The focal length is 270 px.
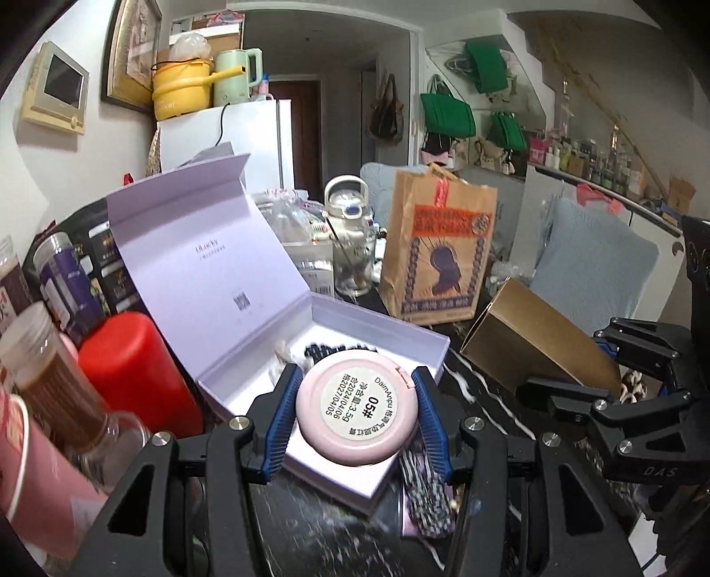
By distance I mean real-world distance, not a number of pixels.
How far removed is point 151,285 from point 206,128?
783mm

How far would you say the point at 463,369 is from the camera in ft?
1.18

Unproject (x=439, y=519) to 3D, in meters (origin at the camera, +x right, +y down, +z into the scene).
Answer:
(0.072, 0.182, 0.164)

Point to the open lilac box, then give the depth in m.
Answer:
[390,337], 0.377 m

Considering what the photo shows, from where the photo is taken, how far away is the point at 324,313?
42.2cm

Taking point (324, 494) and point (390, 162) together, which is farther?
point (390, 162)

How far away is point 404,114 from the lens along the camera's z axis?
175.2cm

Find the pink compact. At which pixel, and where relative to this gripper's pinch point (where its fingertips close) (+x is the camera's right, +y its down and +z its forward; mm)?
[357,405], offset (2, 5, -33)

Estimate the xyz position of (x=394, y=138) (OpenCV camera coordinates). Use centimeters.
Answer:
(33.7, -133.2, 194.4)

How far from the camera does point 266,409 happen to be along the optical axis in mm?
85

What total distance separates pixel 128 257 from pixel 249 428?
0.975 ft

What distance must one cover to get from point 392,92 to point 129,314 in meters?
2.43

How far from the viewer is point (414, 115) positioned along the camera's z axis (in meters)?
1.62

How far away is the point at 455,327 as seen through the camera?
0.44 metres

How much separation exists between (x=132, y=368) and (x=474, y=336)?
256mm

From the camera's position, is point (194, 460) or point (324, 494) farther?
point (324, 494)

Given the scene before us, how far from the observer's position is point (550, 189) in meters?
1.25

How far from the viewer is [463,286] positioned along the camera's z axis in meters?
0.41

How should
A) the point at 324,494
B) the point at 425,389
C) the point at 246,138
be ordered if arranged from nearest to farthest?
the point at 425,389 < the point at 324,494 < the point at 246,138
